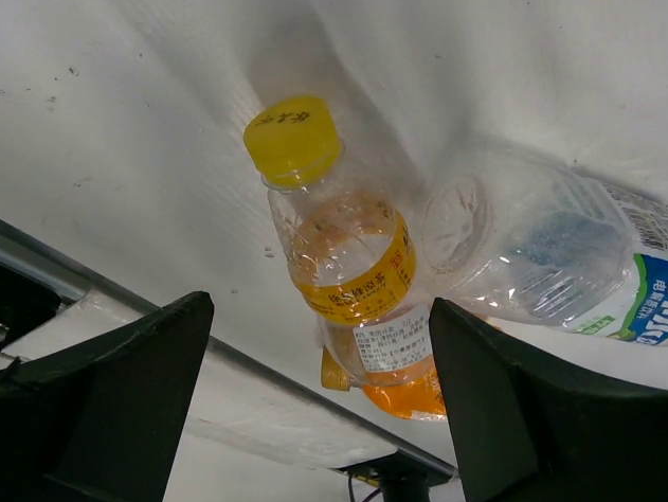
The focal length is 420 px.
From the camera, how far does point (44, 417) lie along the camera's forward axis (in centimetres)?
6.6

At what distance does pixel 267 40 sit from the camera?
0.14 meters

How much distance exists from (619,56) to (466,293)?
0.11 m

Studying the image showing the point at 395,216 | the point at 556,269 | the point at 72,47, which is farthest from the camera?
the point at 395,216

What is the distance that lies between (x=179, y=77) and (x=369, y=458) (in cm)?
48.0

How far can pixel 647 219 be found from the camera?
0.594 ft

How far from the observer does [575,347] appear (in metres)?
0.35

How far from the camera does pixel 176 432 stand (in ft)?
0.39

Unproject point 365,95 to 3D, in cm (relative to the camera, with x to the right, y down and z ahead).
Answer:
(1.2, -6.1, 16.3)

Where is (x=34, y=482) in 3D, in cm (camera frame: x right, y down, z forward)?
(-4.9, 3.8, 6.7)

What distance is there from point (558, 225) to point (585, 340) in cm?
23.1

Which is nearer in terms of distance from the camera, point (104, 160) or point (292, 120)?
point (292, 120)

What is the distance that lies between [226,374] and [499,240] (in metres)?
0.23

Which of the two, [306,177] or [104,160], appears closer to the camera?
[306,177]

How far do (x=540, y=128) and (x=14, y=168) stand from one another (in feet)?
0.74

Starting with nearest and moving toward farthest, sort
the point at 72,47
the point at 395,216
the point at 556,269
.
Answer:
1. the point at 72,47
2. the point at 556,269
3. the point at 395,216

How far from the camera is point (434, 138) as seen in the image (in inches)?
7.11

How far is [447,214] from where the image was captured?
0.18 metres

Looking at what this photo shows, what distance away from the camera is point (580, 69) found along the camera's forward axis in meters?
0.16

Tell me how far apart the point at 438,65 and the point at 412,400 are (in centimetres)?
18.9

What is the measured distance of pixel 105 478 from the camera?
83mm

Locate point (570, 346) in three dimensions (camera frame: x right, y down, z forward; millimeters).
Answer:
(198, 80, 344)
